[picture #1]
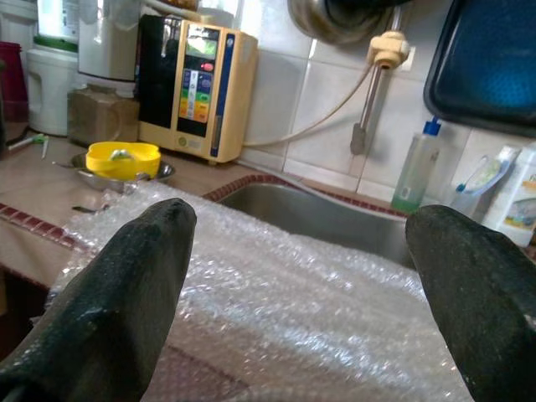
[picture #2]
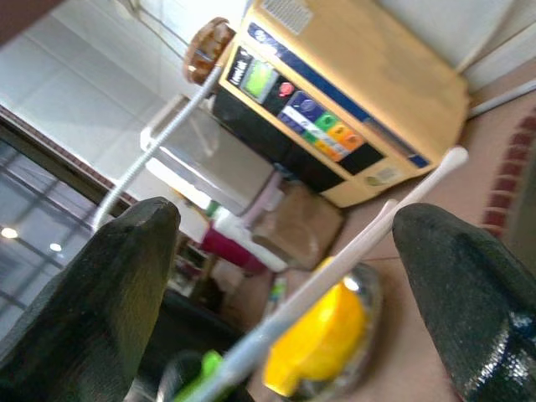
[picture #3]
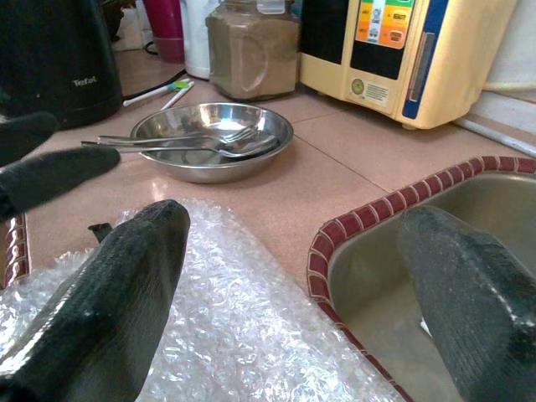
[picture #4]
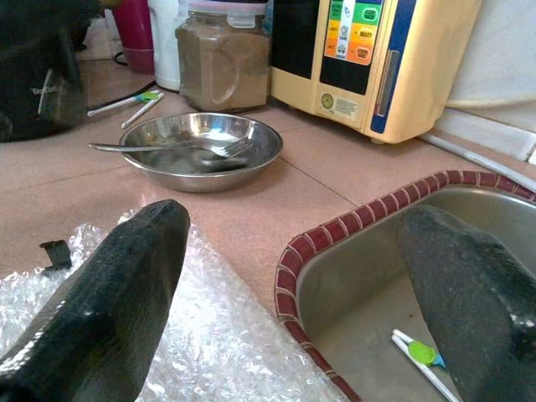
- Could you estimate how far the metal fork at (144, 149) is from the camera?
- 31.7 cm
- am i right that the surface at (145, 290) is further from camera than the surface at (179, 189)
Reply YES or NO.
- NO
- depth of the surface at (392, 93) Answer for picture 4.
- 36.1 cm
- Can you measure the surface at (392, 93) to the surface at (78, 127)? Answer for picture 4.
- 38.3 cm
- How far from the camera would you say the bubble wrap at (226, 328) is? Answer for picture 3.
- 15.5 cm
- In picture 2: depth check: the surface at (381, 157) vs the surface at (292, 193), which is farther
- the surface at (292, 193)
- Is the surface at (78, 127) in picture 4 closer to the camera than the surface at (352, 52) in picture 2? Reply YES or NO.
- NO
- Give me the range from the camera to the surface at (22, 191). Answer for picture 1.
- 46.5 cm
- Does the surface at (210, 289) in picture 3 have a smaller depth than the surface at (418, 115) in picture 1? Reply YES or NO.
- YES
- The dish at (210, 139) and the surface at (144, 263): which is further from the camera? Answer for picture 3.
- the dish at (210, 139)
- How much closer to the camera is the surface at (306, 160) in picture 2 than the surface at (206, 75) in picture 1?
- 19.7 cm
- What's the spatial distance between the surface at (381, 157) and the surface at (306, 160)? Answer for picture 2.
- 12.2 cm
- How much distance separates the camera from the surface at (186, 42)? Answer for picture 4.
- 45.9 cm
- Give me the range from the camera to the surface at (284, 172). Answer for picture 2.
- 55.0 cm
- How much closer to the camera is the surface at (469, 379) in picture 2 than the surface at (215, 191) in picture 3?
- 23.7 cm
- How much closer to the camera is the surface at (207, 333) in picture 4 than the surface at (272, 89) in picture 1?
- 68.2 cm
